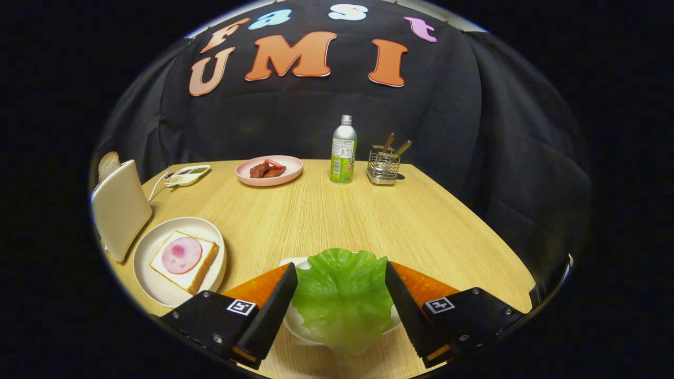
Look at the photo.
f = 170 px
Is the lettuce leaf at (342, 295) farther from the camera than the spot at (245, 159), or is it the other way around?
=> the spot at (245, 159)
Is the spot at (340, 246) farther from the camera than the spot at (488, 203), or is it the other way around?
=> the spot at (488, 203)
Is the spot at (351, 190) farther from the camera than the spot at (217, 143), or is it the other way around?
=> the spot at (217, 143)
